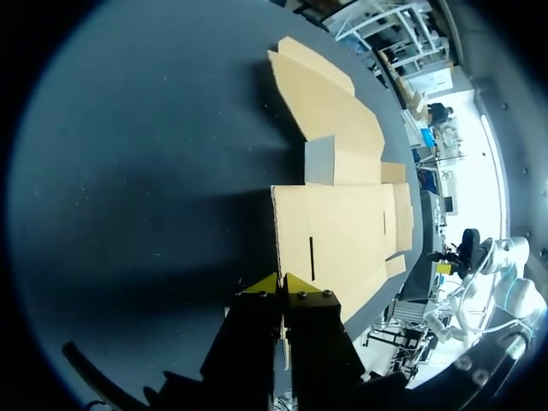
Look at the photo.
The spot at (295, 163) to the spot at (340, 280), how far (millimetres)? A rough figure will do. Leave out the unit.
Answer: 135
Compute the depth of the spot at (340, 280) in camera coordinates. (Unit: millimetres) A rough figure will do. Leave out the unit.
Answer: 184
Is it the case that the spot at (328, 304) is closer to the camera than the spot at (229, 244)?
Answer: Yep
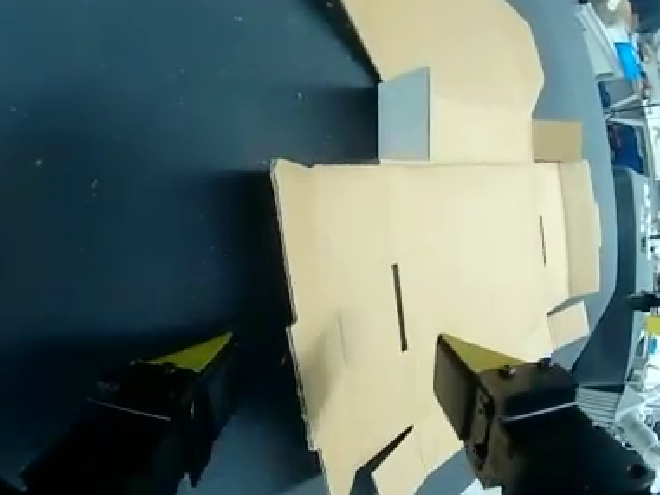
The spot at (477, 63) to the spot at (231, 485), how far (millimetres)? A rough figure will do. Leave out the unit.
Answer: 283
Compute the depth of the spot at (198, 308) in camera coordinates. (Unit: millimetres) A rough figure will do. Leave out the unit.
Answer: 113
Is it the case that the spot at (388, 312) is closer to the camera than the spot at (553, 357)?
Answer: Yep
